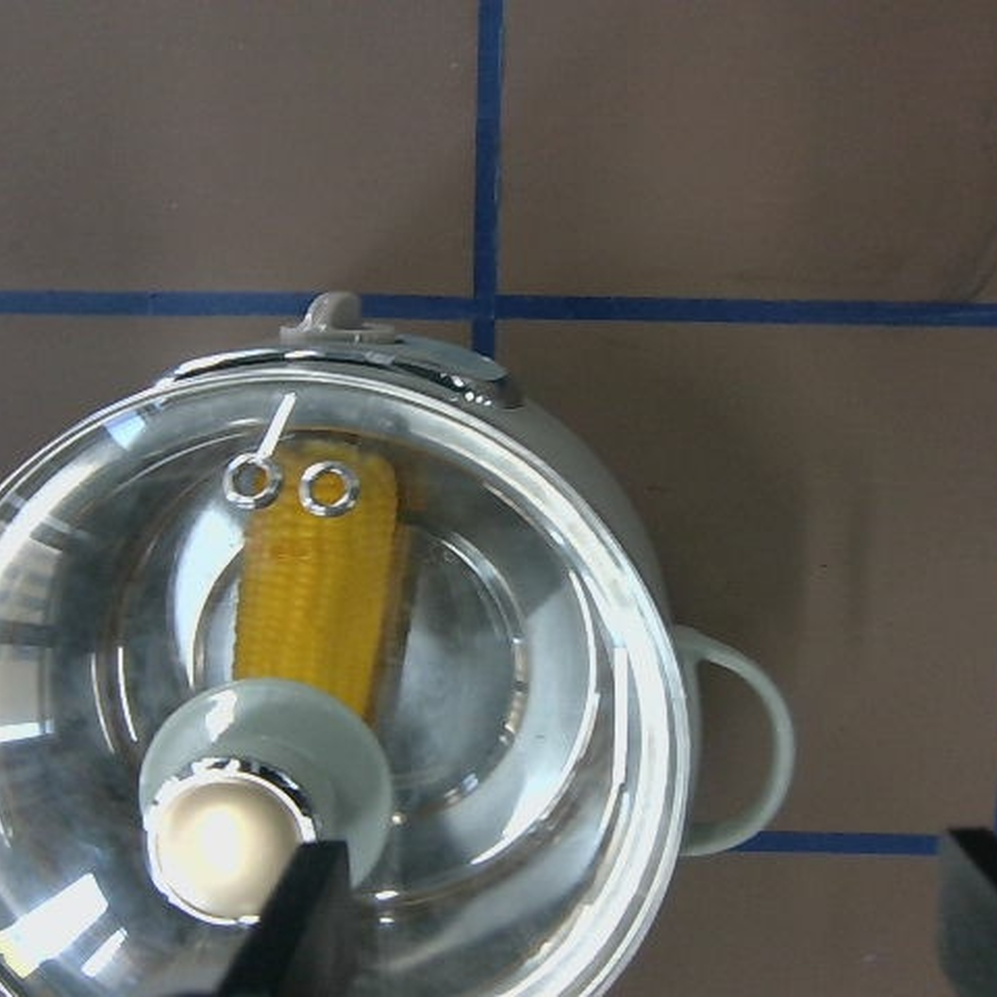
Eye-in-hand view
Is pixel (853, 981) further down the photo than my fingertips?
yep
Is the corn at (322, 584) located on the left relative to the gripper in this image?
yep
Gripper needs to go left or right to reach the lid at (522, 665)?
left
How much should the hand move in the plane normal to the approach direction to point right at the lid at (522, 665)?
3.0 cm left / 2.9 cm down
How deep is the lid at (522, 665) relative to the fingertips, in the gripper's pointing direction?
22.3 cm
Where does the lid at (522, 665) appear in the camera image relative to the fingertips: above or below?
above
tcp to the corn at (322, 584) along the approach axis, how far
16.7 cm
